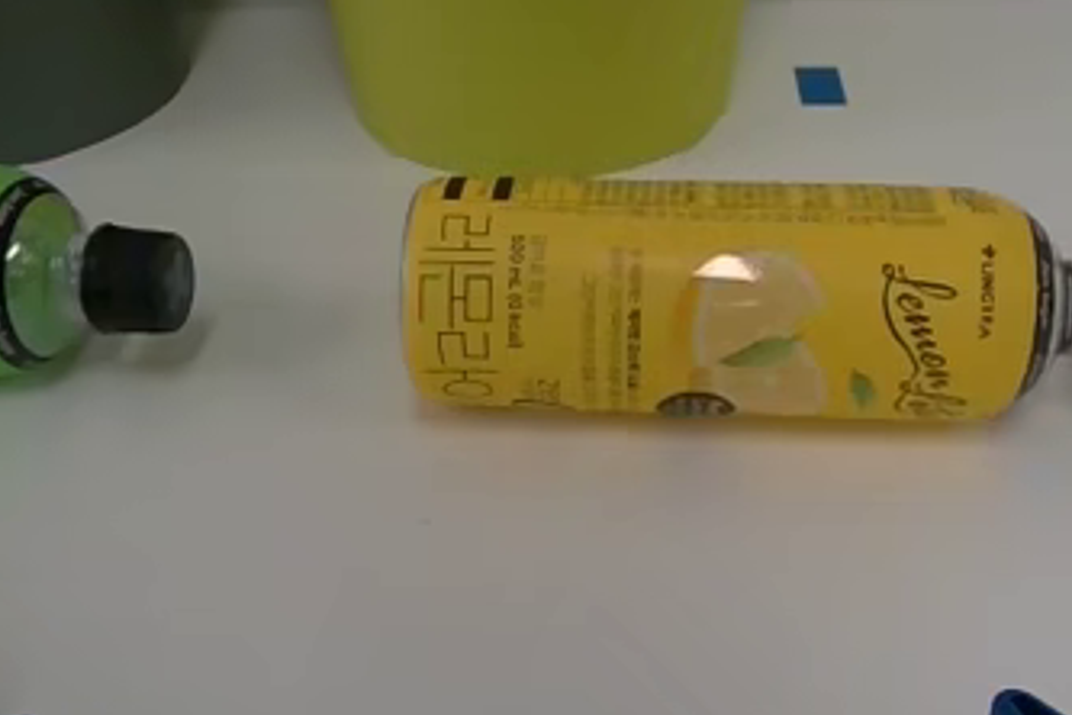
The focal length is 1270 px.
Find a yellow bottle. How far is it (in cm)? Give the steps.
Position in the image: (716, 307)
Edge pixels: (795, 423), (799, 184)
Size in the image = sqrt((799 - 795)^2 + (423 - 184)^2) = 239 px
Actual size ≈ 6.4 cm
Distance from the camera = focal length * actual size / size in the image = 1270 * 6.4 / 239 = 34.0 cm
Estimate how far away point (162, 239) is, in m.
0.365
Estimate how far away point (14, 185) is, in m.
0.362
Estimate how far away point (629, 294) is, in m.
0.324
